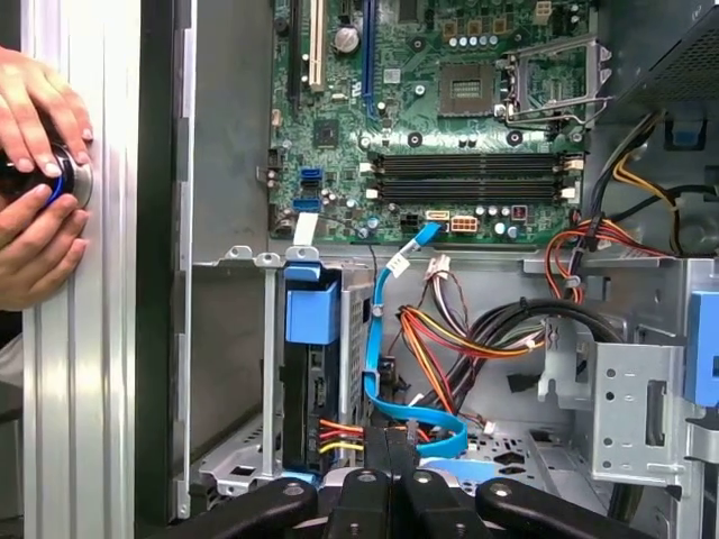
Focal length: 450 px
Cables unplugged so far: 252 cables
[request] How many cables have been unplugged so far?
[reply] 252 cables
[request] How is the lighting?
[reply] The scene is brightly lit, with some glare on the metal at the left.
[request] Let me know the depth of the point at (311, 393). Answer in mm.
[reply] 226
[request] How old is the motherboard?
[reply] Can't tell from the photo
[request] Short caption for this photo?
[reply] Gripper inside an open desktop computer
